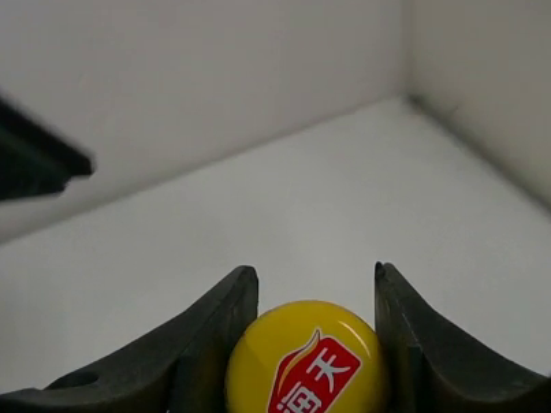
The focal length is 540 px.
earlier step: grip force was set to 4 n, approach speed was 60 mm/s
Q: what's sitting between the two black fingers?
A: a round yellow cap
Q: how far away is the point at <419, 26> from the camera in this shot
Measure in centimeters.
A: 79.5 cm
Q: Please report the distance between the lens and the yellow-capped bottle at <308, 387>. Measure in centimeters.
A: 10.1 cm
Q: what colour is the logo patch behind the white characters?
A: red
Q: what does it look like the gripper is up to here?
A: grasping an item by its top
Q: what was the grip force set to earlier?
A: the grip force was set to 4 n.
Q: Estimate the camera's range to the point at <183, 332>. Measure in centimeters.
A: 9.8 cm
